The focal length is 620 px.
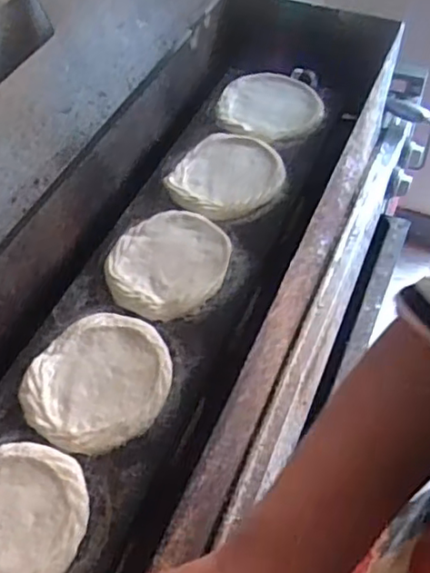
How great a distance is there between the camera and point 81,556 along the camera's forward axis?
20.29 inches

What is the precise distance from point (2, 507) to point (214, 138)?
0.51 m

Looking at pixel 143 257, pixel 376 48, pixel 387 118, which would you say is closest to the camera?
pixel 143 257

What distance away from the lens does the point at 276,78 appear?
895 millimetres

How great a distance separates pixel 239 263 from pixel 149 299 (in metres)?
0.11

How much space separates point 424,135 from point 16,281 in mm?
751

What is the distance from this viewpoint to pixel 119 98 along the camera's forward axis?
748 millimetres

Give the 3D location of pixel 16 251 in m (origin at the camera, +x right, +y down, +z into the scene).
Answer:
(-0.217, -0.038, 0.670)

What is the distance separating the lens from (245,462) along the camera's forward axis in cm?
70.1

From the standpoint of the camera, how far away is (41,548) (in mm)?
513

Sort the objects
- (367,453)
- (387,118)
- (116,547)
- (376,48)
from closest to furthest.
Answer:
(367,453) → (116,547) → (376,48) → (387,118)

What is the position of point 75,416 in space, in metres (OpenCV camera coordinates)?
(-0.131, 0.121, 0.586)

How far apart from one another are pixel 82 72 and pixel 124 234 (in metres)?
0.19

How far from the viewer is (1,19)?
62.7cm

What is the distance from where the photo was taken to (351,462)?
33.4 centimetres

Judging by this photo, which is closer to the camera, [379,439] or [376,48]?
[379,439]

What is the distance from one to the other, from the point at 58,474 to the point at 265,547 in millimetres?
277

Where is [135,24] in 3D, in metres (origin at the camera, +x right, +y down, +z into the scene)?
(-0.100, -0.331, 0.760)

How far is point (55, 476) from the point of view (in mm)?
547

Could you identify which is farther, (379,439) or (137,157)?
(137,157)

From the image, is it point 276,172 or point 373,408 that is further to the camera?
point 276,172

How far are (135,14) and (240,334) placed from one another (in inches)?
16.80

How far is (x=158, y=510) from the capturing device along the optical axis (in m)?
0.54
